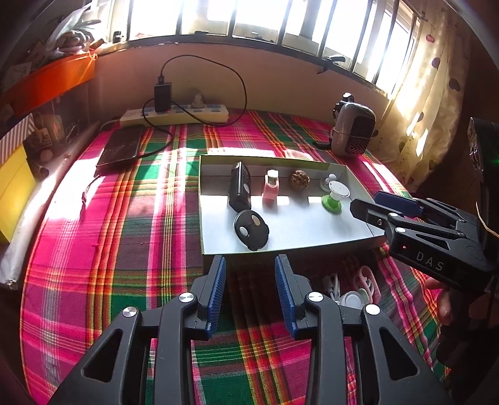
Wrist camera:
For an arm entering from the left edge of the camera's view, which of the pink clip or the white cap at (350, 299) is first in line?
The pink clip.
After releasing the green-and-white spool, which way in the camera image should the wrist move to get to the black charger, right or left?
Left.
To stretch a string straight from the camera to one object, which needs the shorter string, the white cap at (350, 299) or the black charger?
The white cap.
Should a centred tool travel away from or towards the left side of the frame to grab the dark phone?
Towards.
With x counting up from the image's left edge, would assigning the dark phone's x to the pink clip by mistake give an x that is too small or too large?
Too small.
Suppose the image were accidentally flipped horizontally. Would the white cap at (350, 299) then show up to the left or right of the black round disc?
Left.
